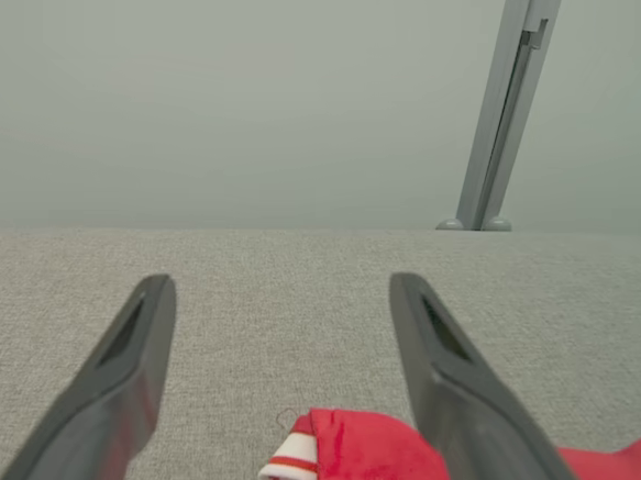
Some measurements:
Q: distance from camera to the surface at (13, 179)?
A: I'd say 67.0 centimeters.
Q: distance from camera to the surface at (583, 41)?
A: I'd say 68.0 centimeters.
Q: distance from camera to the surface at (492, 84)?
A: I'd say 69.0 centimeters.
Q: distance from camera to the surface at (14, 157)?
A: I'd say 65.7 centimeters.
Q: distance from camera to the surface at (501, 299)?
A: I'd say 34.4 centimeters.
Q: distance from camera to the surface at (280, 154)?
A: I'd say 69.8 centimeters.
